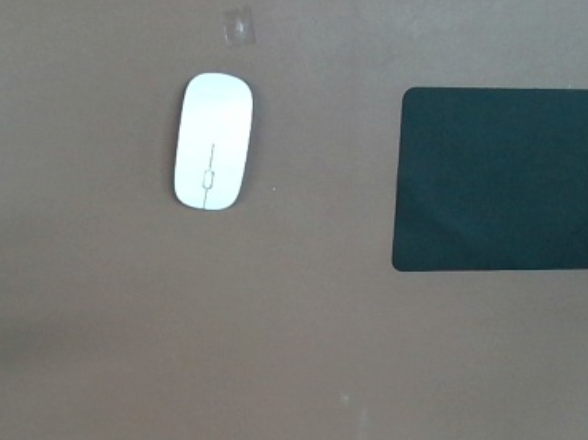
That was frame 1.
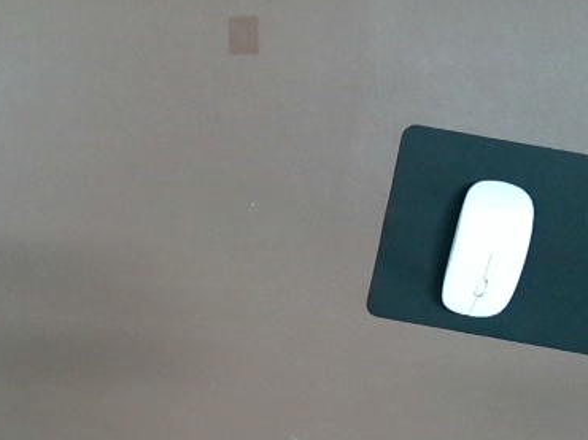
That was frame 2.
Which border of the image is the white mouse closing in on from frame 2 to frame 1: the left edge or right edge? Left edge.
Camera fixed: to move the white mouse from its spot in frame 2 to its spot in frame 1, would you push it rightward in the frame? No.
